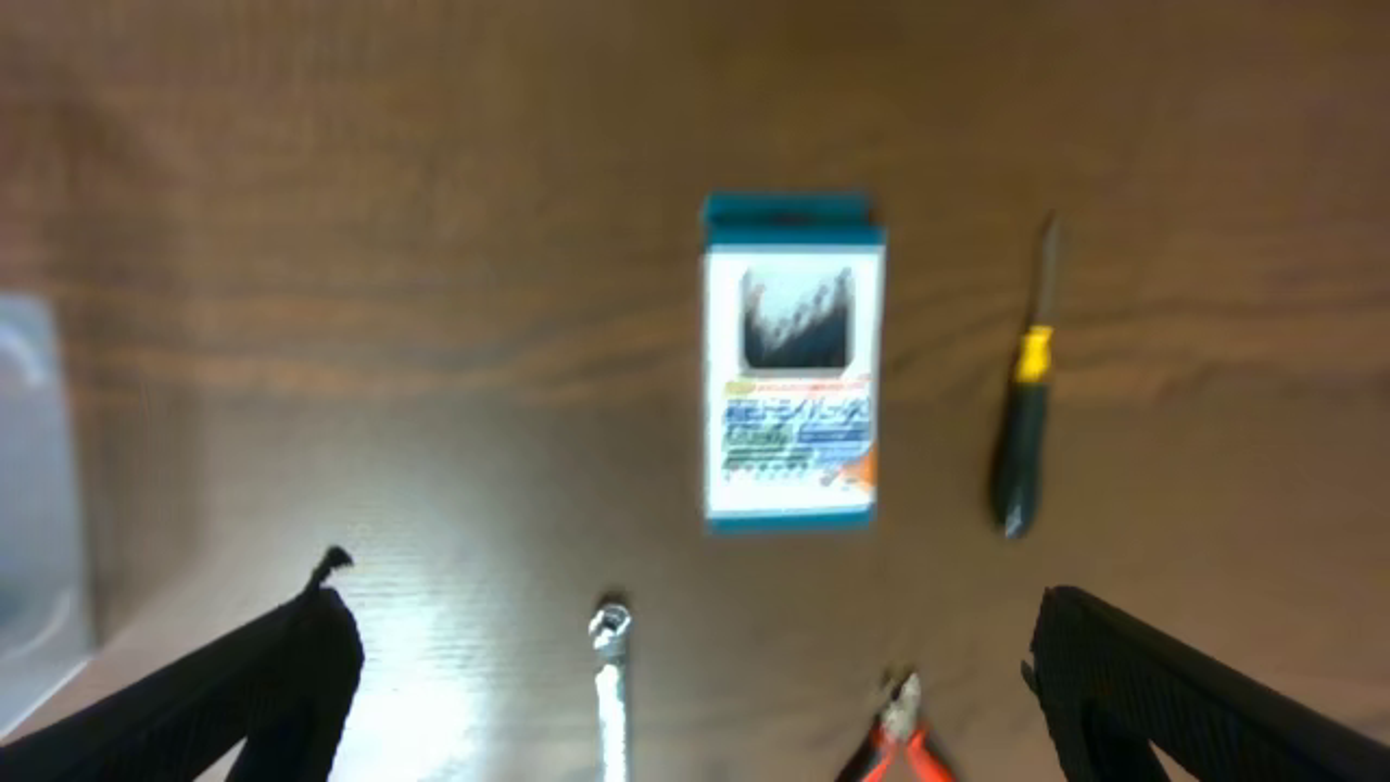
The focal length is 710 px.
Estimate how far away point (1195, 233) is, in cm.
34.7
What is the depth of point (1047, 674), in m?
0.09
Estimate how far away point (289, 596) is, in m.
0.32
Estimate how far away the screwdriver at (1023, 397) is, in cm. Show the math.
Actual span: about 14.7 cm
Edge pixels: (1009, 537), (1040, 233)
Span in the image = sqrt((1040 - 1009)^2 + (537 - 233)^2) = 306 px
Depth = focal length * actual span / span in the image = 710 * 14.7 / 306 = 34.1 cm
